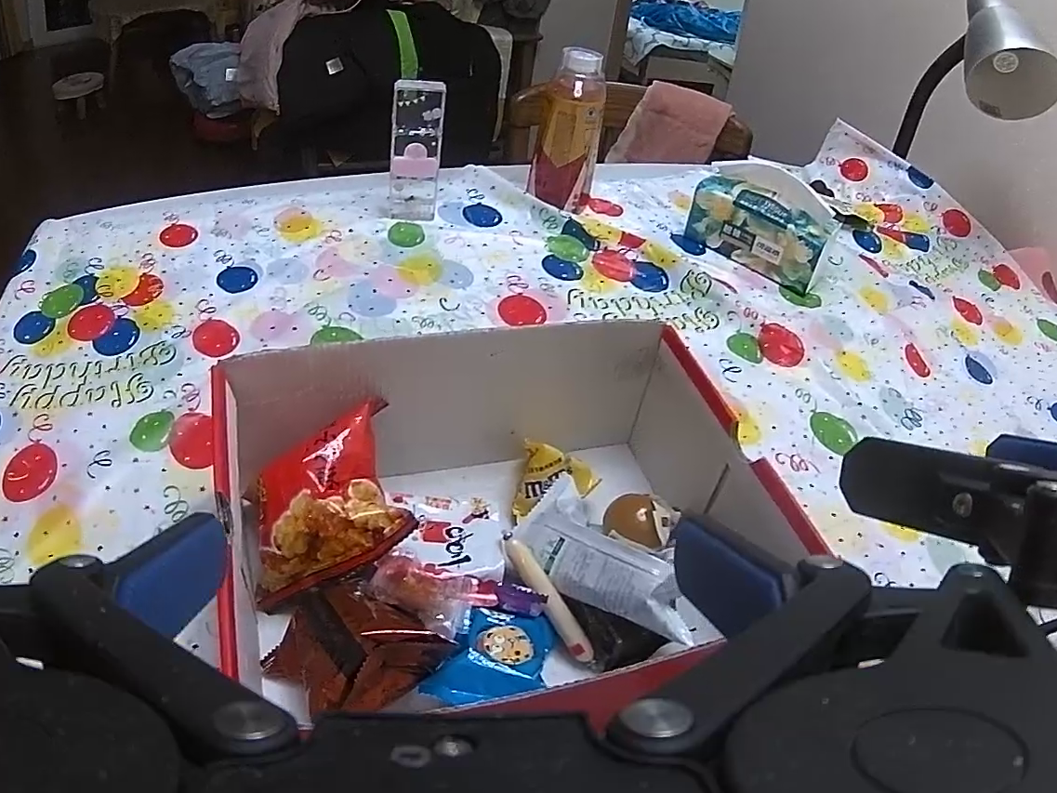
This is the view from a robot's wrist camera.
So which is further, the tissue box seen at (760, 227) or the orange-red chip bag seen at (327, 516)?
tissue box

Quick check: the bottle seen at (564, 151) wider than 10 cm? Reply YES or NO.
NO.

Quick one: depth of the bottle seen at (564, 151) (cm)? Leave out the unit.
70.7

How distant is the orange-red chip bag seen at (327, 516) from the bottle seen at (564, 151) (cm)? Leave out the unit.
51.0

